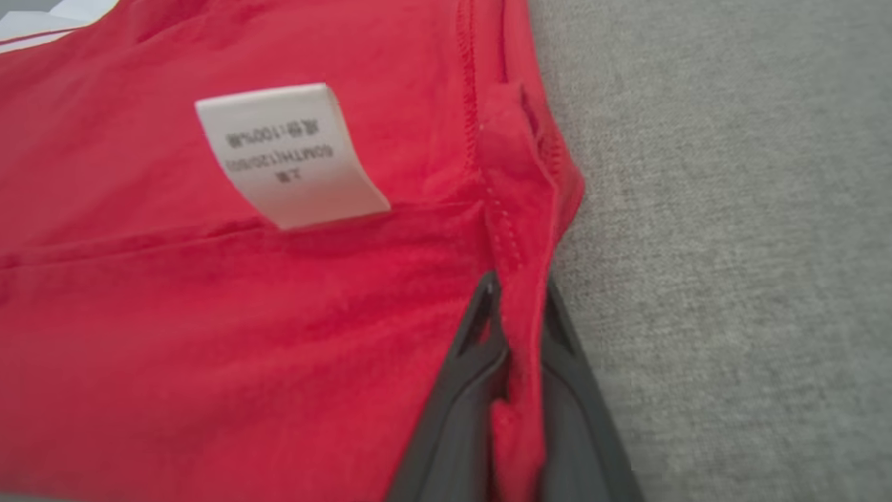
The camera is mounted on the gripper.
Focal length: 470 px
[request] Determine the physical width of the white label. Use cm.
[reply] 2.5
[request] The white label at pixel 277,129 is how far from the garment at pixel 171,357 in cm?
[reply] 5.4
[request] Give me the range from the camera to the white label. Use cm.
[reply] 8.4
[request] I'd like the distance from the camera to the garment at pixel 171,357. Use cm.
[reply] 9.7
